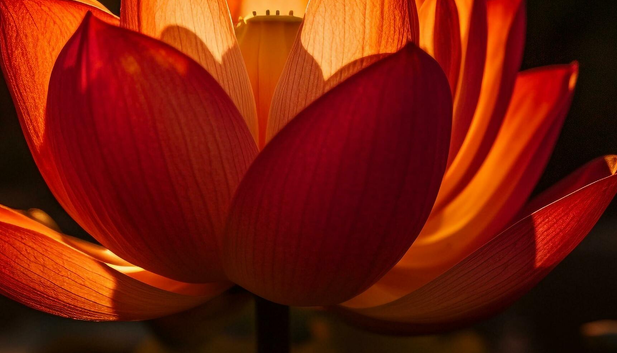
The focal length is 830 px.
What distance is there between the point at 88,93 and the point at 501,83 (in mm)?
144

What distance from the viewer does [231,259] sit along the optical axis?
0.23 metres

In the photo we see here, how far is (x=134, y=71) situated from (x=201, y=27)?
6 cm

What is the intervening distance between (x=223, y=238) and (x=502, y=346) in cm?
78

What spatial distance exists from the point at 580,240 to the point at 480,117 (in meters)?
0.06

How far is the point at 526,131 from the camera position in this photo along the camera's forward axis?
11.9 inches

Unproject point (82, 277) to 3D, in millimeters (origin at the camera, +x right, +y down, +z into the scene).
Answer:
(-63, 28, 229)

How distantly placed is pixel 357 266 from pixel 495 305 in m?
0.05

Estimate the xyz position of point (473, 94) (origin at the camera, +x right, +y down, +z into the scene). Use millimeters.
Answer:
(53, -27, 270)

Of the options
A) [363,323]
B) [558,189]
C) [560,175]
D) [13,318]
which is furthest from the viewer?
[560,175]

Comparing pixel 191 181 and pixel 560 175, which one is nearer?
pixel 191 181

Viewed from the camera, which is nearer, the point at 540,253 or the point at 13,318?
the point at 540,253

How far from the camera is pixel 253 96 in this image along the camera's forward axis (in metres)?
0.28

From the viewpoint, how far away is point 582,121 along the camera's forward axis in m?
1.61

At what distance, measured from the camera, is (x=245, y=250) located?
8.7 inches

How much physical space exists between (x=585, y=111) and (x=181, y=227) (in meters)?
1.50

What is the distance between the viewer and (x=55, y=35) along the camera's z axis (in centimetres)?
25

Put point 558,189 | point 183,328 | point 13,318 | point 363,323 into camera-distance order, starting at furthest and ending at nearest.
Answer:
point 13,318, point 183,328, point 558,189, point 363,323

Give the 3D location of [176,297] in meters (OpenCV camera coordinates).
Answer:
(-0.04, 0.04, 0.24)

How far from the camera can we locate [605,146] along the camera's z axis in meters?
1.58

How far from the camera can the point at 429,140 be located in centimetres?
21

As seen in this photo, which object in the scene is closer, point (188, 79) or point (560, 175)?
point (188, 79)

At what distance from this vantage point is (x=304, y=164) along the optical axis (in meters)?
0.21
